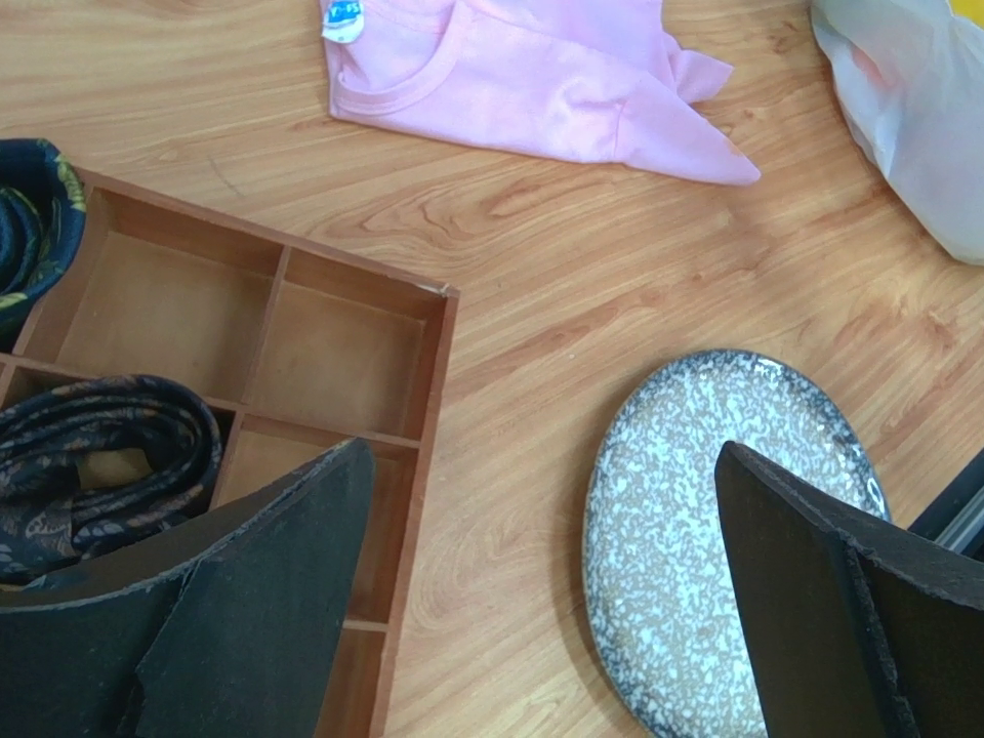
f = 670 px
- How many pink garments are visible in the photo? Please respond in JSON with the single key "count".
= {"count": 1}
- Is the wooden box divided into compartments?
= Yes, it is.
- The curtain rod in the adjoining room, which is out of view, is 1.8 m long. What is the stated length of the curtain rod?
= 1.8 m
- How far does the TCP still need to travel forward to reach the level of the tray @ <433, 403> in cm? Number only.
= 12.1
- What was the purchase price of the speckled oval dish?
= The price of the dish cannot be determined from the photo.
